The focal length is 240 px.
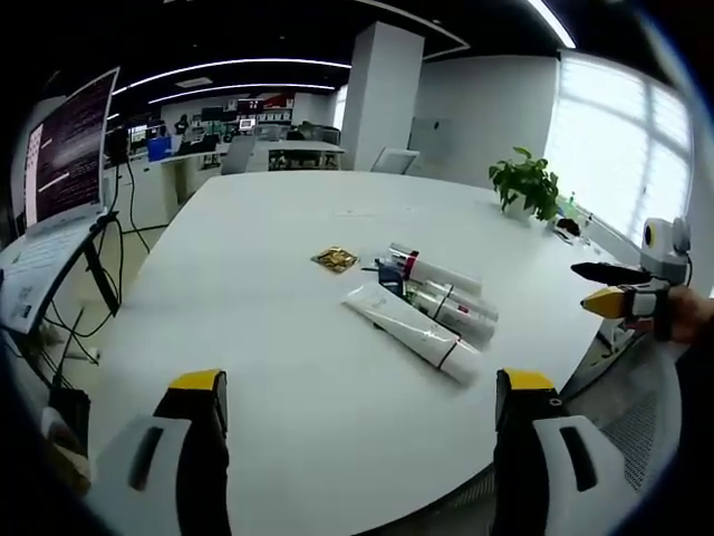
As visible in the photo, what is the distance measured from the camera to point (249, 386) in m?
0.193

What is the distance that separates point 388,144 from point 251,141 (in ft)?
6.026

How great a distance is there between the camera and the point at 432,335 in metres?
0.252

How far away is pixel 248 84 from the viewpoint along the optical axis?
4.185 m

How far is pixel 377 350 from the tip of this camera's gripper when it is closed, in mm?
145

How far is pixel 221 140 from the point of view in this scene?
421.5 centimetres

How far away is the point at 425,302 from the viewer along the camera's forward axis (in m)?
0.306

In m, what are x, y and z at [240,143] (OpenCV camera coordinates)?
(-1.100, -1.115, 1.707)

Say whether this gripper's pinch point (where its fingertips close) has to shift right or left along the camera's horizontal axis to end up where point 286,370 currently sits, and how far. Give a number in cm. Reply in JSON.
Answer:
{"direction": "left", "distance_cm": 7.7}

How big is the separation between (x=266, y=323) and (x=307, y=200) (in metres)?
0.482

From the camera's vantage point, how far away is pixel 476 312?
29.1 cm

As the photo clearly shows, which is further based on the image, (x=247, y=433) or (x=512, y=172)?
(x=512, y=172)

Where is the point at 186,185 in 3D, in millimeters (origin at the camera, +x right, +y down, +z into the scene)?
(-2174, -1007, 2193)

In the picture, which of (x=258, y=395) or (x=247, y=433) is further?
(x=258, y=395)

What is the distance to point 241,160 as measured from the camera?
1681mm

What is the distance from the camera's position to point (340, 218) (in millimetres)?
577

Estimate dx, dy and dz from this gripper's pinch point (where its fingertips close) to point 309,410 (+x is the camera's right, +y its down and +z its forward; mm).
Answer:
(-47, 83, 63)

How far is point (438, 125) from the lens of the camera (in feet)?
9.732

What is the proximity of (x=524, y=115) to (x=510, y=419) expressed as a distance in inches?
121.42

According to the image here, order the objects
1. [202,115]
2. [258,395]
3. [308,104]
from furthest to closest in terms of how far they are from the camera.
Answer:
[308,104], [202,115], [258,395]

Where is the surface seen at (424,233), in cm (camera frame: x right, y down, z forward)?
(15.4, -8.3, 56.9)

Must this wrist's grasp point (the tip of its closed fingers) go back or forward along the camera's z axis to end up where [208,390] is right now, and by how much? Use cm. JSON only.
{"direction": "back", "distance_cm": 5.4}

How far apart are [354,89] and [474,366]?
334.6 centimetres

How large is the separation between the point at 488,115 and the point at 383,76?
1.411 meters

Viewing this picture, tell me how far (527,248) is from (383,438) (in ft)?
2.359

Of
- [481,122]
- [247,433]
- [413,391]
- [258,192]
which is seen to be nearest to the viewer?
[247,433]

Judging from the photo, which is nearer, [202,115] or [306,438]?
[306,438]
